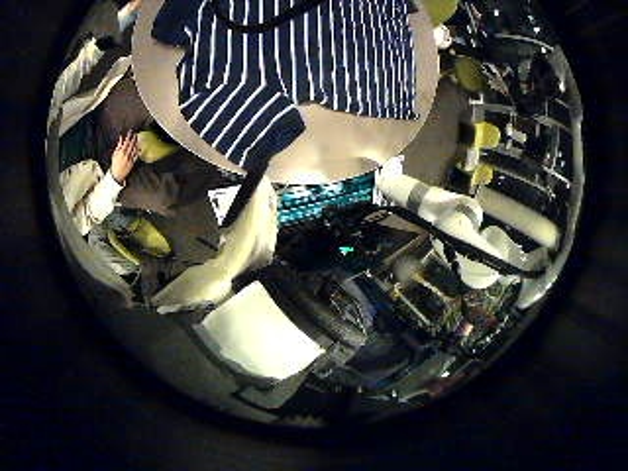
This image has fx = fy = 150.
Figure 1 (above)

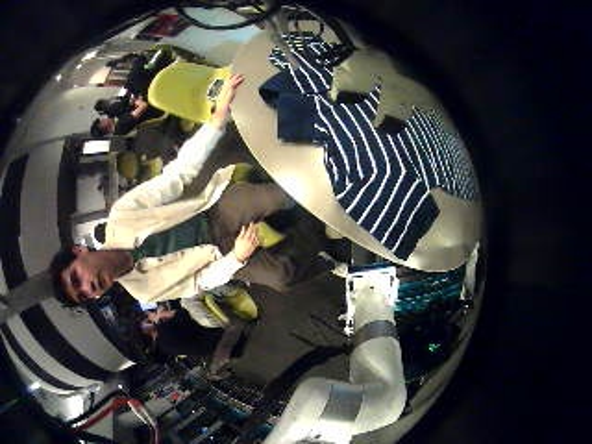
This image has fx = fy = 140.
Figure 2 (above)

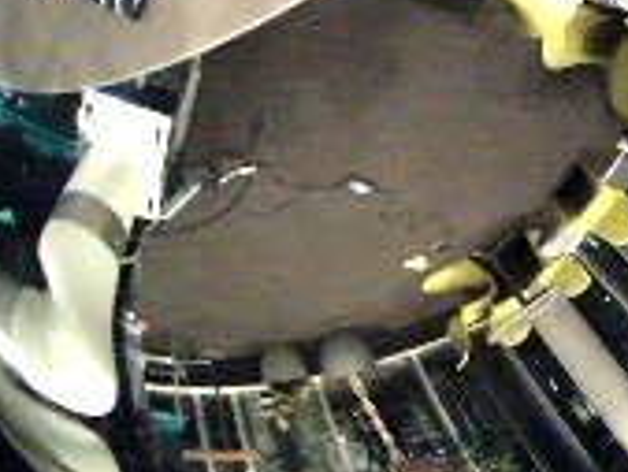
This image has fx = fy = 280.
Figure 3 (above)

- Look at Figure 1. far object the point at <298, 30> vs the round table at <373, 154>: the round table at <373, 154>
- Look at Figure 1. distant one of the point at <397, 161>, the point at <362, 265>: the point at <397, 161>
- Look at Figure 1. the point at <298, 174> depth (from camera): 29.4 centimeters
